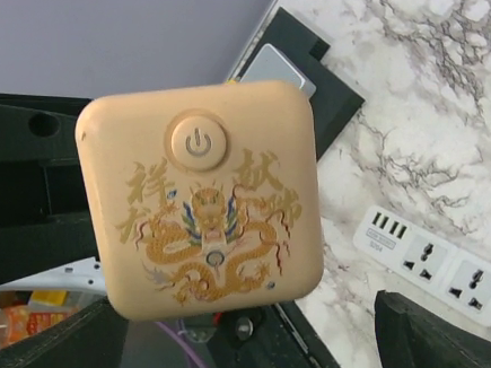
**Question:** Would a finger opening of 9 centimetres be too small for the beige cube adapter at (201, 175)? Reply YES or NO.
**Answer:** NO

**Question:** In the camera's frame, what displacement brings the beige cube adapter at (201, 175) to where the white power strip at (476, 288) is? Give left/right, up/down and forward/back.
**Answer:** Right: 18.8 centimetres; down: 5.3 centimetres; forward: 26.4 centimetres

